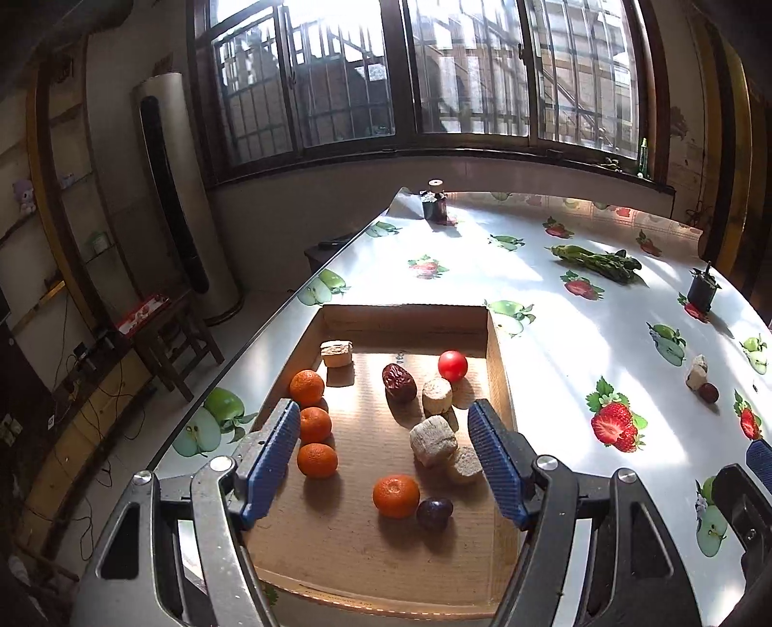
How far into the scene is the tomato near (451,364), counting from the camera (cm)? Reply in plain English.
The range from the camera to the tomato near (451,364) is 27.5 centimetres.
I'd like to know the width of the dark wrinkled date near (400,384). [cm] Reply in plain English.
The width across the dark wrinkled date near (400,384) works out to 2.7 centimetres.
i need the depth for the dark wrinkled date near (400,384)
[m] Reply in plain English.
The dark wrinkled date near (400,384) appears at a camera distance of 0.262 metres.
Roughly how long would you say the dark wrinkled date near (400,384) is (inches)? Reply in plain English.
The span of the dark wrinkled date near (400,384) along its longest direction is 1.5 inches.
